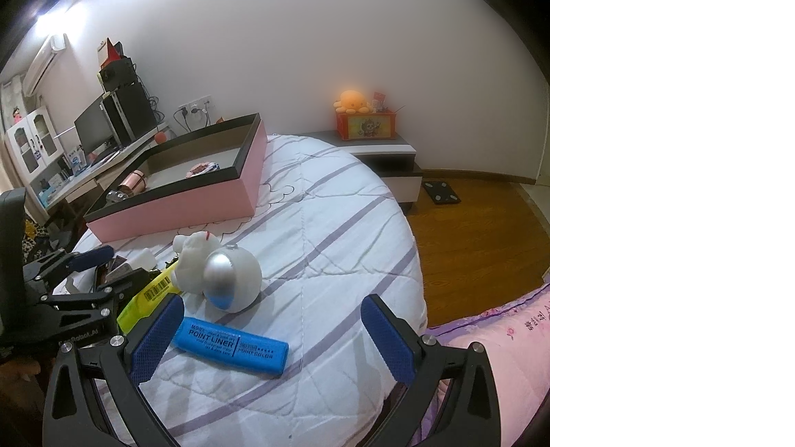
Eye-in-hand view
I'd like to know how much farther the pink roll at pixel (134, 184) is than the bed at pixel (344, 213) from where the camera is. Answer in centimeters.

13.2 cm

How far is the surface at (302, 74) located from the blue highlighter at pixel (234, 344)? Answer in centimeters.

132.0 cm

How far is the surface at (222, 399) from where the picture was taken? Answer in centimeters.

10.0 cm

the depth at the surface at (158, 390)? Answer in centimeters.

10.7 cm

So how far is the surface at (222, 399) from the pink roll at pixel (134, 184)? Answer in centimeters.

36.9 cm

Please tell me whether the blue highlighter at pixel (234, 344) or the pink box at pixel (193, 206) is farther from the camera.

the pink box

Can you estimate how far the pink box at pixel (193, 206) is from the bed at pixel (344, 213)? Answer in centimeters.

15.7 cm

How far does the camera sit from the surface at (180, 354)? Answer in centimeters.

12.8 cm

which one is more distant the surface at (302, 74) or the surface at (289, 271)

the surface at (302, 74)

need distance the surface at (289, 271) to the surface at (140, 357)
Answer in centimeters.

12.2 cm

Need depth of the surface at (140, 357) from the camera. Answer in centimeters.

6.1 cm

